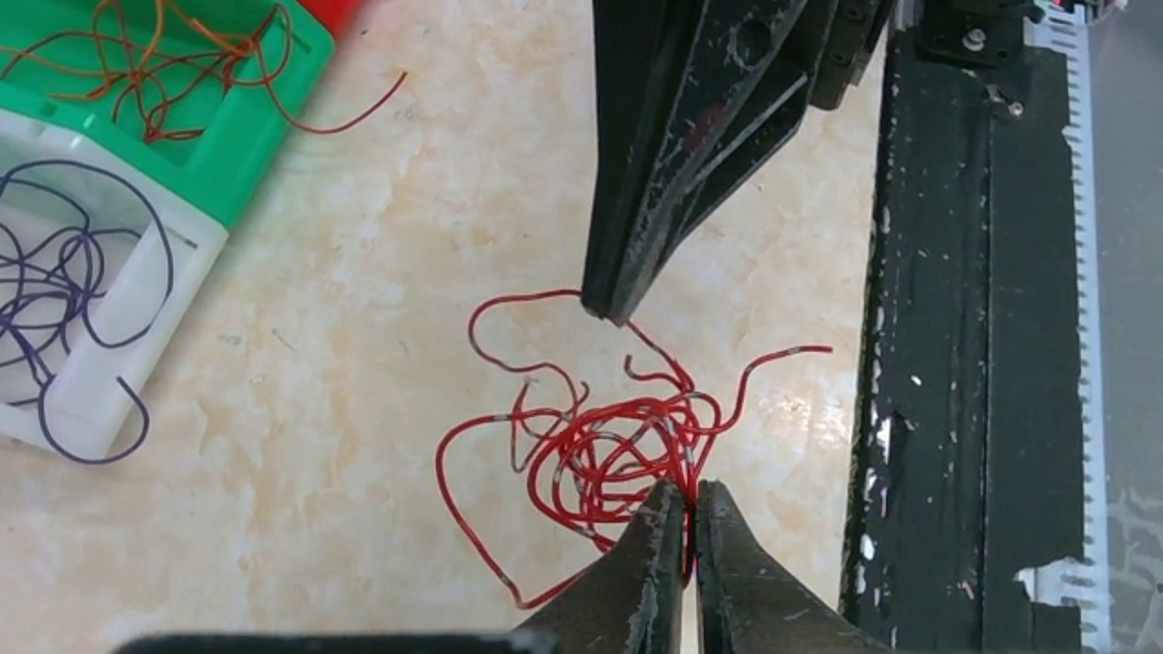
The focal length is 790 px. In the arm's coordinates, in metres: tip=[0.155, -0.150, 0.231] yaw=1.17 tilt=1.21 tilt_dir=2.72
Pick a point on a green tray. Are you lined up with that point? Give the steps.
Green tray: at (212, 161)
Where the gripper would land if it went straight down: (661, 609)
Offset right in the image: about -0.213 m
Offset up in the image: about 0.193 m
Image right, in the arm's axes = (cos(yaw), sin(yaw)) = (cos(1.17), sin(1.17)) = (0.390, 0.921)
Image up, in the arm's axes = (-sin(yaw), cos(yaw)) = (-0.921, 0.390)
Move = offset right * image right + offset up * image up = -0.213 * (0.390, 0.921) + 0.193 * (-0.921, 0.390) = (-0.261, -0.121) m
New position = tip + move = (0.155, -0.150) + (-0.261, -0.121) = (-0.106, -0.271) m
Distance to move = sqrt((-0.261)^2 + (-0.121)^2) = 0.288 m
Lined up (within 0.02 m)? 0.288 >= 0.02, so no
